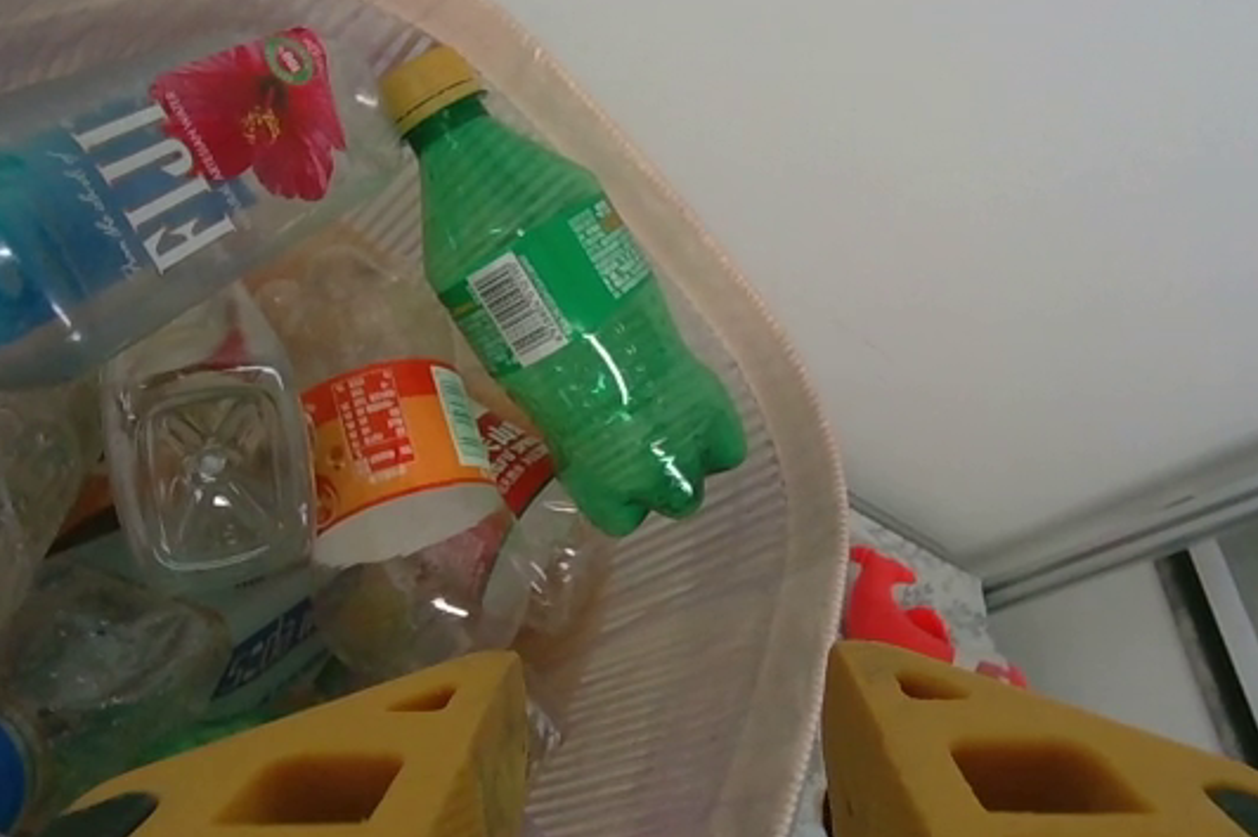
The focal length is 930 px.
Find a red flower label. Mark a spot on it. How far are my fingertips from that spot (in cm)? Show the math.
Where the fingertips would meet: pixel (675, 692), depth ≈ 9.3 cm
Red flower label: pixel (249, 107), depth ≈ 22.0 cm
Forward = object depth - fingertip depth = 22.0 - 9.3 = 12.7 cm
Right of the fingertips ≈ -9.9 cm
Down from the fingertips ≈ -9.1 cm
Straight-line distance = √(forward² + right² + down²) = √(12.7² + (-9.9)² + (-9.1)²) = 18.5 cm
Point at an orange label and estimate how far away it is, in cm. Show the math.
Location: (396, 429)
Edge pixels: (363, 367), (403, 496)
Size in the image = √((403 - 363)² + (496 - 367)²) = 135 px
Real size ≈ 3.9 cm
Distance from the camera = focal length · real size / size in the image = 930 · 3.9 / 135 = 26.9 cm
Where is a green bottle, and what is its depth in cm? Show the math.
Location: (549, 287)
Edge pixels: (407, 61), (689, 512)
Size in the image = √((689 - 407)² + (512 - 61)²) = 532 px
Real size ≈ 16.3 cm
Distance from the camera = focal length · real size / size in the image = 930 · 16.3 / 532 = 28.5 cm
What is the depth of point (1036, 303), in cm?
74.3
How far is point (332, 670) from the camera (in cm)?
25.2
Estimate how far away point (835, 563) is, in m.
0.272
